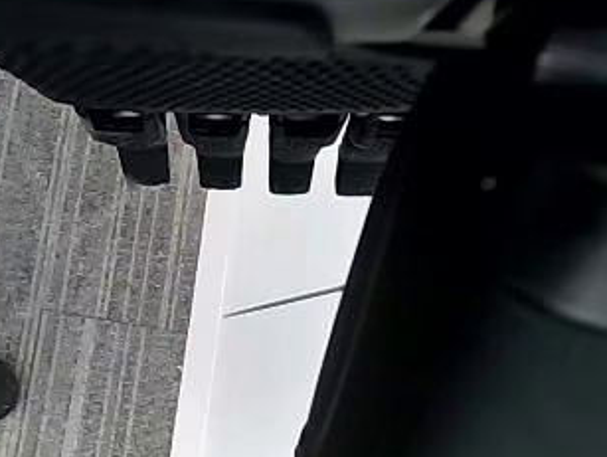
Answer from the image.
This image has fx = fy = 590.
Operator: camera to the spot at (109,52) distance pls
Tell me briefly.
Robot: It's about 2.5 inches away.
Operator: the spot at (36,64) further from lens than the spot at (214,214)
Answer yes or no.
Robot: no
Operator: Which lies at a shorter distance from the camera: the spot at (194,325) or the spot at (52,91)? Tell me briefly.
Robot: It's the spot at (52,91).
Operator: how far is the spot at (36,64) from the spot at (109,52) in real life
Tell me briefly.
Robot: approx 0.4 inches
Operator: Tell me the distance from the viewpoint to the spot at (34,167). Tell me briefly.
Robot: It's roughly 23.3 inches from the lens.
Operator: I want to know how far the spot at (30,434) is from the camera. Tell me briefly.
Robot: The spot at (30,434) sits about 21.1 inches away.
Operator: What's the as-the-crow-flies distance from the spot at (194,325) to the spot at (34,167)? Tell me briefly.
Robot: That's roughly 9.1 inches.
